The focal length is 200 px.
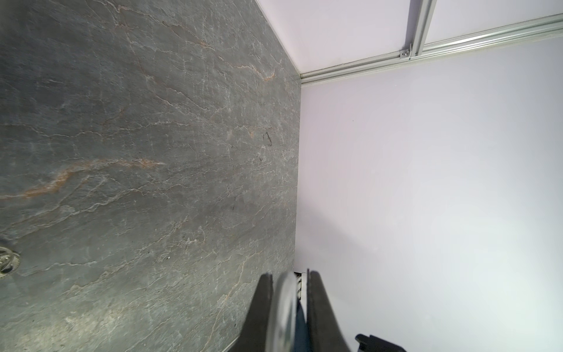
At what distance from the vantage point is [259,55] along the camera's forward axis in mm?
491

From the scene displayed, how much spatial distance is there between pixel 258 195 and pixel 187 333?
266 millimetres

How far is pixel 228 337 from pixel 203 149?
0.337 m

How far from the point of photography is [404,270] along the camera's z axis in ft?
2.044

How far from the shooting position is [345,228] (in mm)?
702

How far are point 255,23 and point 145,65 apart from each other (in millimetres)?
332

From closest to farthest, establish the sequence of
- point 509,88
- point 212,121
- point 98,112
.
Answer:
point 98,112, point 212,121, point 509,88

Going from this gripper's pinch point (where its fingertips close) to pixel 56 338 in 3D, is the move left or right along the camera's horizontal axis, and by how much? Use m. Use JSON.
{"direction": "left", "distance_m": 0.204}

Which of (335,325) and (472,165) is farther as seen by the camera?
(472,165)

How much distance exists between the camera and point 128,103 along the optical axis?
229mm

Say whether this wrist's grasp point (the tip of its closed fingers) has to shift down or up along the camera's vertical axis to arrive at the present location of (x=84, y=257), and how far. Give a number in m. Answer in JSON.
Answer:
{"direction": "down", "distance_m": 0.027}

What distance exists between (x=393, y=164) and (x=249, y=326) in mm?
708

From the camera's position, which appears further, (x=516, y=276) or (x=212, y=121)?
(x=516, y=276)

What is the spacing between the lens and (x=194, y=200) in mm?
312

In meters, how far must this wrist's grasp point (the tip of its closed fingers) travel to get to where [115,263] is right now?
0.226

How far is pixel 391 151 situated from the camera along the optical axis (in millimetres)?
669

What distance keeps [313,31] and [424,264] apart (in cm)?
74.7

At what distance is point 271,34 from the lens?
0.549m

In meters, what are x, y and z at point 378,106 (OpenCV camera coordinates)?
(0.330, -0.222, 0.699)

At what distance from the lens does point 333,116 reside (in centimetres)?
75.9

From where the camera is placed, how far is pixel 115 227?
0.217 m

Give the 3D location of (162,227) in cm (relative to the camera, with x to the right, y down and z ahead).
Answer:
(-16.4, 6.8, 26.5)

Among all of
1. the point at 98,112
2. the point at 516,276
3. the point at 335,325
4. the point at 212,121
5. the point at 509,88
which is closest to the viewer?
the point at 335,325

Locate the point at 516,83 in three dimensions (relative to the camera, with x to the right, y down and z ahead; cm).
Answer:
(65.2, -23.7, 55.6)

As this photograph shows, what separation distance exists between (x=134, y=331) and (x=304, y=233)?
58.2 cm

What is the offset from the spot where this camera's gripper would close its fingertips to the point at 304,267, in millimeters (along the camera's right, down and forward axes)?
(73, 280, 652)
